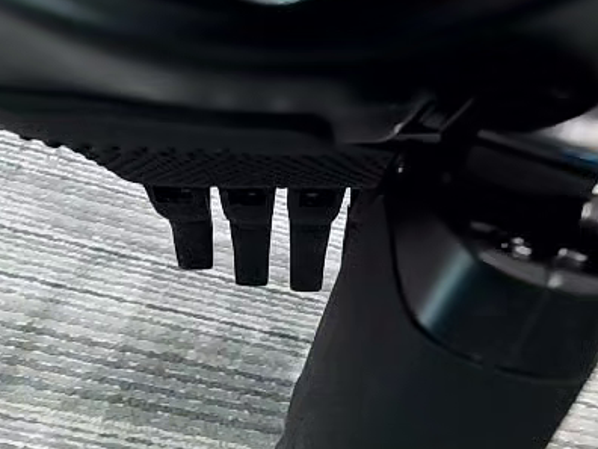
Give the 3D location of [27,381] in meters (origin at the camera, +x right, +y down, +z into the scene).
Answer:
(-0.120, 0.069, 0.195)

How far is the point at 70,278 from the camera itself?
217 millimetres

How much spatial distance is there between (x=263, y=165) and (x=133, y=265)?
0.170 metres

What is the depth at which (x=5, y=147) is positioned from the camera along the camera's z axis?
0.237m

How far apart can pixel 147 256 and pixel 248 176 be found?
163mm

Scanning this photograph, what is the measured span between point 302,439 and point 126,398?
149mm

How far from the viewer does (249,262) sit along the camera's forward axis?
16.8 centimetres

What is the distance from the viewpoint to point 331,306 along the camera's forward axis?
0.077 metres

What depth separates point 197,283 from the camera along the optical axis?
226 millimetres

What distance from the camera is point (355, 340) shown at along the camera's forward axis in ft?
0.221

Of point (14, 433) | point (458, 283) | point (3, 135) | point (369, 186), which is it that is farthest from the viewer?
point (3, 135)

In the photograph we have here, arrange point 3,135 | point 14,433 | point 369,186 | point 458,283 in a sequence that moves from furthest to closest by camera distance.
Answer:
point 3,135, point 14,433, point 369,186, point 458,283

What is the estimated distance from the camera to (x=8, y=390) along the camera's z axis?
0.192 meters

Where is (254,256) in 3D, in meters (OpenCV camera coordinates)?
(-0.016, 0.012, 0.164)

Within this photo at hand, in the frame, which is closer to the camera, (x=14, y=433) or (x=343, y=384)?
(x=343, y=384)

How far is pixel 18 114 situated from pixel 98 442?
0.179 meters

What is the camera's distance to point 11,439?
0.184 metres

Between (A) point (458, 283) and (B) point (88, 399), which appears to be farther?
(B) point (88, 399)

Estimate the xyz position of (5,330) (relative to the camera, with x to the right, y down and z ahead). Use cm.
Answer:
(-13.3, 4.8, 20.2)

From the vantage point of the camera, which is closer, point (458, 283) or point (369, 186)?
point (458, 283)

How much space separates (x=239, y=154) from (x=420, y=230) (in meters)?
0.030

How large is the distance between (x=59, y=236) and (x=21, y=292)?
0.103ft

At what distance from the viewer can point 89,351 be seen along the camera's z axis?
20.5 cm
